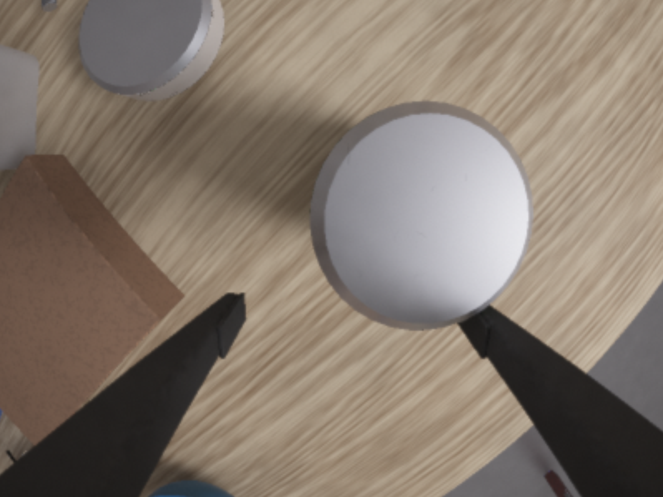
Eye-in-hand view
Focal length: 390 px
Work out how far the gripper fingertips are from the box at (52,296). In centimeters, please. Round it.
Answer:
18 cm
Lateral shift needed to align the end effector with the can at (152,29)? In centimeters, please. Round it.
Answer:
10 cm left
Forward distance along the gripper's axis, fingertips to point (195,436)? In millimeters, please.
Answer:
92 mm
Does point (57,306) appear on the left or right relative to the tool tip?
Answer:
left
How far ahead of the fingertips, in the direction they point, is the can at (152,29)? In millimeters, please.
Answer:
60 mm
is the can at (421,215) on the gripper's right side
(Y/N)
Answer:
Y
